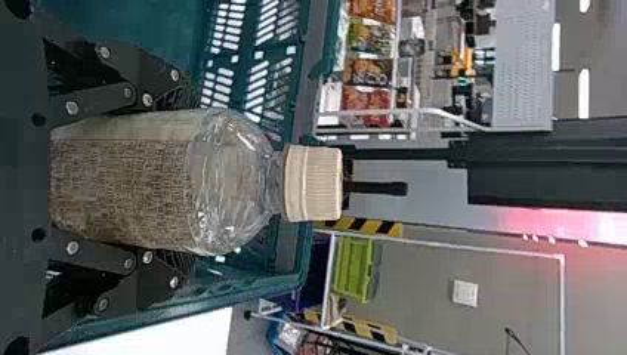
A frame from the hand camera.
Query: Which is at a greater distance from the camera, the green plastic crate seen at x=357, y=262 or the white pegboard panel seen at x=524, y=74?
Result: Probably the green plastic crate.
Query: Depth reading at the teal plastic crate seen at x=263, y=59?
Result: The camera is 45.4 cm from the teal plastic crate seen at x=263, y=59.
